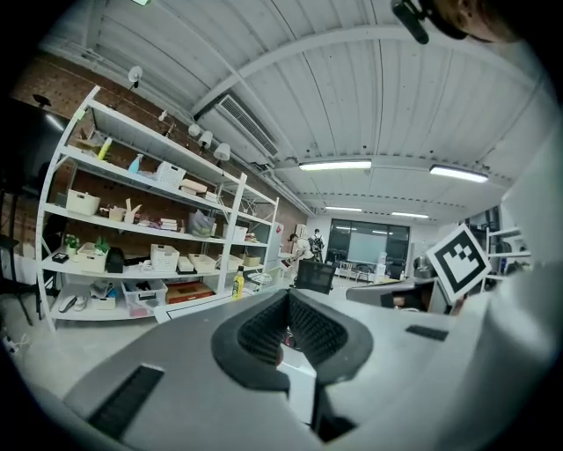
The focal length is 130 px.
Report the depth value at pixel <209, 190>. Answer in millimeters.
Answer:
approximately 2016 millimeters
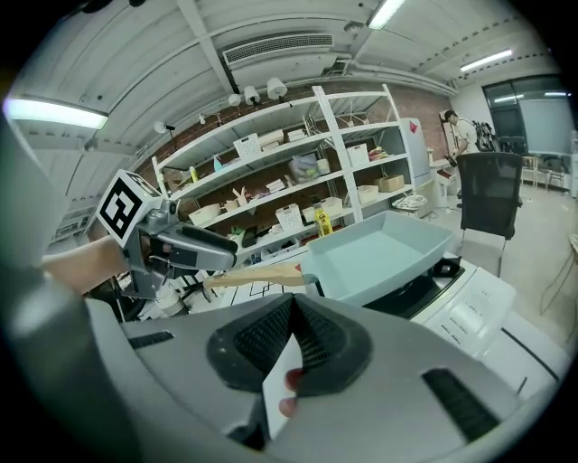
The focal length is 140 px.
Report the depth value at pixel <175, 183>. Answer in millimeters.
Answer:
approximately 1379 millimeters
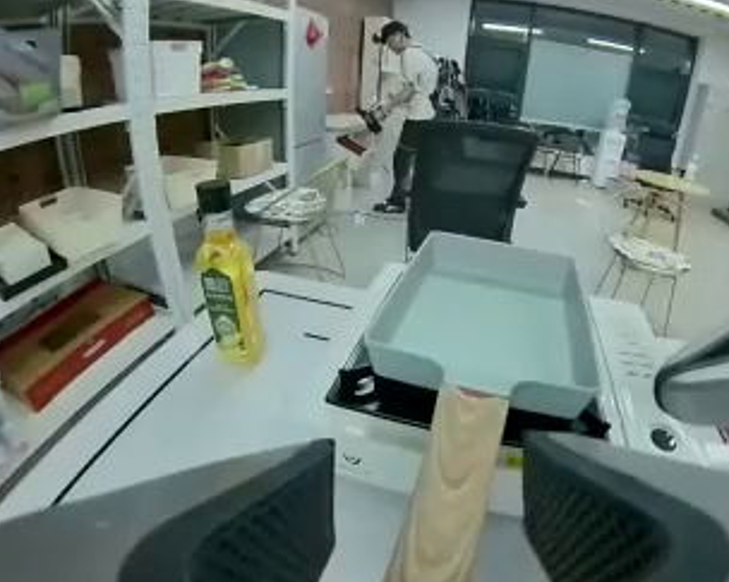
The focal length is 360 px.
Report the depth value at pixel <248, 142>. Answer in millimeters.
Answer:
approximately 1781 millimeters
